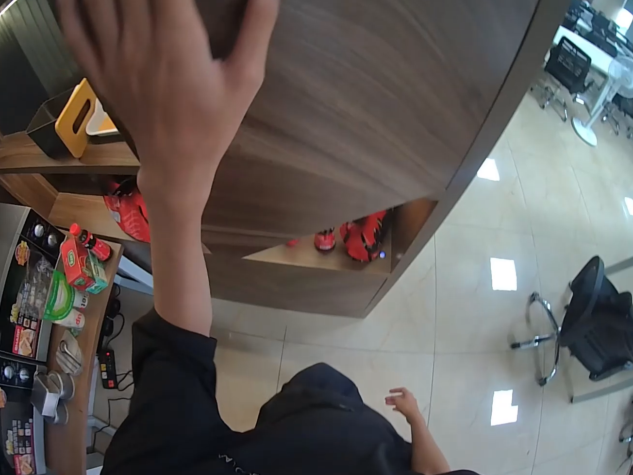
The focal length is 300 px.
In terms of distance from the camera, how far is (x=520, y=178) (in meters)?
1.980

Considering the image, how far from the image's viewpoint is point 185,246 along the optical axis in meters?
0.203

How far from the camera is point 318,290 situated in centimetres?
110.4

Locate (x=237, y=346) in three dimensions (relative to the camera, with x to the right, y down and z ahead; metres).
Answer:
(-0.437, 0.601, 1.526)

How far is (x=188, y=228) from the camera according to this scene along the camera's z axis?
0.189m

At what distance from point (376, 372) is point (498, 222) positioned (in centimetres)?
129.0

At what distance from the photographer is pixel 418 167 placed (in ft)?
1.141

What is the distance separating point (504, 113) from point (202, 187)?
337 millimetres

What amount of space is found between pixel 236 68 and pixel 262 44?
1.8cm

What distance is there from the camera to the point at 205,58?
11.1 cm

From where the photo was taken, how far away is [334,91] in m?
0.204

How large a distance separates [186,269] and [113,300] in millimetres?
1710

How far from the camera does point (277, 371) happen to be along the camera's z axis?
1.446m

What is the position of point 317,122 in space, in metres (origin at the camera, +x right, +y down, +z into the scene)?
(0.000, -0.092, 0.227)

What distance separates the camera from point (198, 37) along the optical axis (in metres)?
0.100

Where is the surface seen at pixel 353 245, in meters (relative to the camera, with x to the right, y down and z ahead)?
(0.102, 0.023, 0.823)
